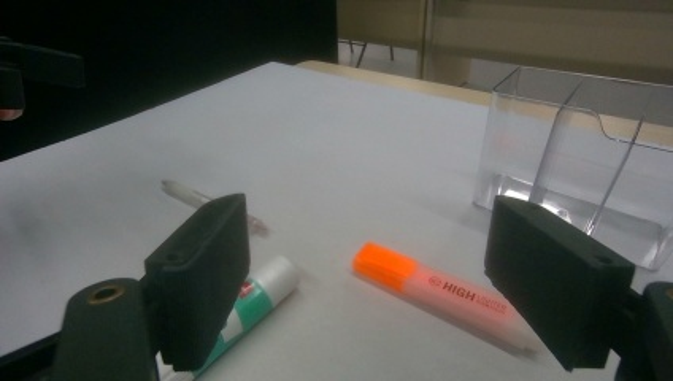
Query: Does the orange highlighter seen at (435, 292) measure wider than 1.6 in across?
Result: No.
